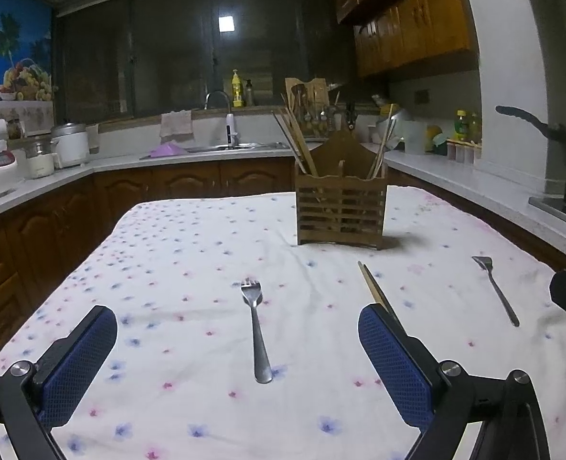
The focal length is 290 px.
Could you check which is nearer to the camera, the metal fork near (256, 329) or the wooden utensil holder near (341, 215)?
The metal fork
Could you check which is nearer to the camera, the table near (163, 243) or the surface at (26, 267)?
The table near (163, 243)
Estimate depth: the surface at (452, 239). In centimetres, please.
48.8 centimetres
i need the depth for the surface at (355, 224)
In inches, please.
18.3 inches
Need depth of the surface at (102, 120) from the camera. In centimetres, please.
185.6 centimetres
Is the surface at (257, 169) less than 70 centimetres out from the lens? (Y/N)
N
